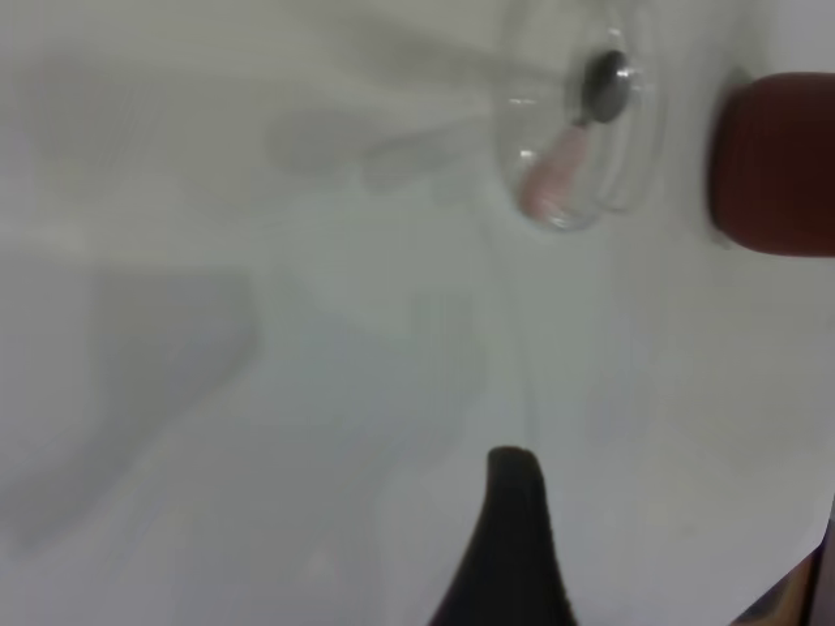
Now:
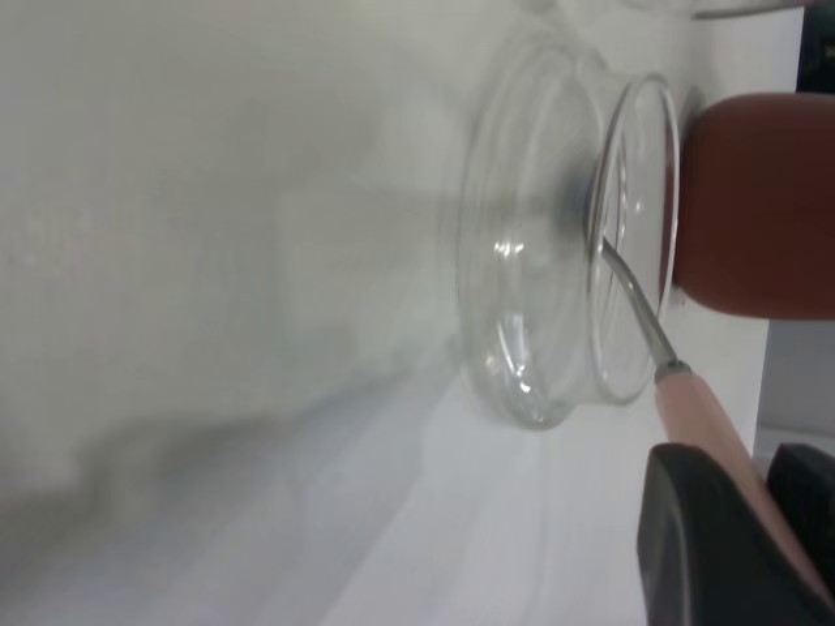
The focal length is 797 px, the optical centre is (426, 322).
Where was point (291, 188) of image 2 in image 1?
[411, 0]
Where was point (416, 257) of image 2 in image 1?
[480, 75]
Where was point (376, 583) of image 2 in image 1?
[436, 260]
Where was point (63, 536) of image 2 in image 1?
[296, 107]
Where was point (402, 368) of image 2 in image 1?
[465, 138]
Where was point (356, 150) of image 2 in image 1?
out of view
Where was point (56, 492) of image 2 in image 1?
[297, 85]
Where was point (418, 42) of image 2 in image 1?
out of view
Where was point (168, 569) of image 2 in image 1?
[333, 157]
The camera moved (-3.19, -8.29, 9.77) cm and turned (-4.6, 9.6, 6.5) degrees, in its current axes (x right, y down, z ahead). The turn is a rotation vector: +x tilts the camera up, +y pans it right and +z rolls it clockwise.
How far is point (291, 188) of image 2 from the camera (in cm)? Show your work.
In image 1: (411, 0)
Lens distortion: small
Corrected for the turn = (411, 0) rotated by (4.6, -9.6, -6.5) degrees = (230, -73)
Parallax in y = -73 - 188 = -261 px
Pixels from centre = -73 - 322 = -395 px
Depth = (focal length * move down - pixels from centre * move ahead) / parallax = (797 * (-8.29) - (-395) * 9.77) / (-261) = (-6607.13 - (-3859.15)) / (-261) = -2747.98 / (-261) = 10.5 cm
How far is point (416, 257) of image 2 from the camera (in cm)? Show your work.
In image 1: (480, 75)
Lens distortion: small
Corrected for the turn = (480, 75) rotated by (4.6, -9.6, -6.5) degrees = (313, 4)
Parallax in y = 4 - 257 = -253 px
Pixels from centre = 4 - 322 = -318 px
Depth = (focal length * move down - pixels from centre * move ahead) / parallax = (797 * (-8.29) - (-318) * 9.77) / (-253) = (-6607.13 - (-3106.86)) / (-253) = -3500.27 / (-253) = 13.8 cm
